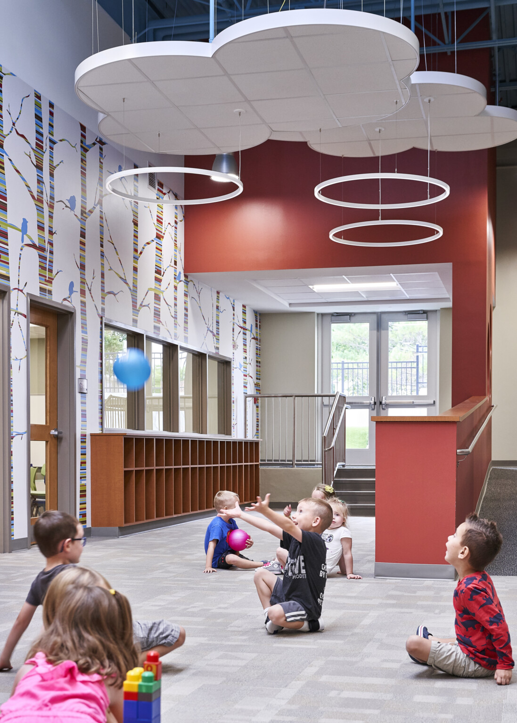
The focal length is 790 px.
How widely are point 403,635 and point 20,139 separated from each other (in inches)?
221

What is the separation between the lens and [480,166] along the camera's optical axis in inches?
409

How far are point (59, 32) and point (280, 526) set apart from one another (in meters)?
6.50

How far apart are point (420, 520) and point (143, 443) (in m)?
4.00

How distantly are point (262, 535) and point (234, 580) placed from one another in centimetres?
333

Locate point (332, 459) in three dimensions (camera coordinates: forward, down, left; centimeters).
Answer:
(1183, 146, -109)

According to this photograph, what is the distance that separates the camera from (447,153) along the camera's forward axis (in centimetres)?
1049

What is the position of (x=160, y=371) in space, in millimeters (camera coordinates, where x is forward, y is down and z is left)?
(10930, 133, 1355)

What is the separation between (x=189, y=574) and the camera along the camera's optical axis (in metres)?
5.76

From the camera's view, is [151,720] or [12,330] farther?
[12,330]

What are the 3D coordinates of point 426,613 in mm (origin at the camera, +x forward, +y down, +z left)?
(4402, 1398, -932)

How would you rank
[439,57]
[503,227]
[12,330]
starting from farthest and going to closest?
1. [503,227]
2. [439,57]
3. [12,330]

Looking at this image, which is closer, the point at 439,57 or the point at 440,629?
the point at 440,629

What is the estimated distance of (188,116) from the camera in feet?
25.7

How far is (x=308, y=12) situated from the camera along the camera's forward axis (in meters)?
5.76

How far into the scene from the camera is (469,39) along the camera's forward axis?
10.6 metres

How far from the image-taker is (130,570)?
591cm

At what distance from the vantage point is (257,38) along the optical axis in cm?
597

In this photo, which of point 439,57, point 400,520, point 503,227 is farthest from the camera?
point 503,227

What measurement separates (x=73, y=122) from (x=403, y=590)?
595 cm

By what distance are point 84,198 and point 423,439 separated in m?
4.80

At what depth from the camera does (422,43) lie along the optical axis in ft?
33.9

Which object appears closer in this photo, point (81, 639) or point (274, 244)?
point (81, 639)
